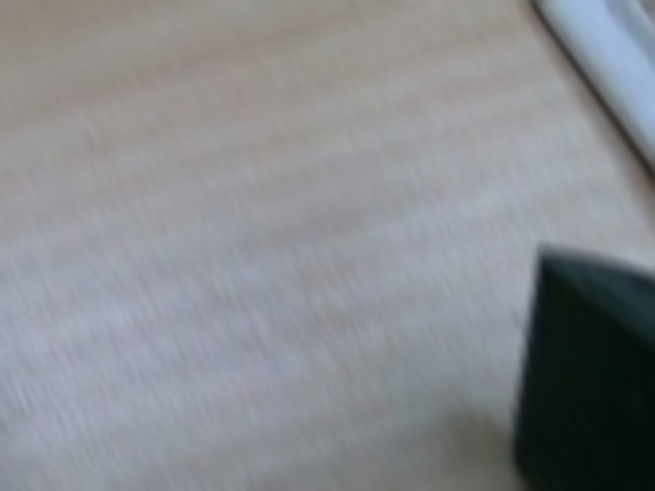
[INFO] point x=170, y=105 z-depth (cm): 16.1
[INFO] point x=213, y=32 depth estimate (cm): 17.0
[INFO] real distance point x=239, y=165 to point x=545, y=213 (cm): 5.3
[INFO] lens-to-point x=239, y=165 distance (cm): 15.9
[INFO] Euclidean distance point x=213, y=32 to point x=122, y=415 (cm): 7.4
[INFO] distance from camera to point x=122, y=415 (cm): 13.4
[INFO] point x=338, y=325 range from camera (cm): 15.0
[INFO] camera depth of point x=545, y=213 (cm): 17.1
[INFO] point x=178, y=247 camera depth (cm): 14.9
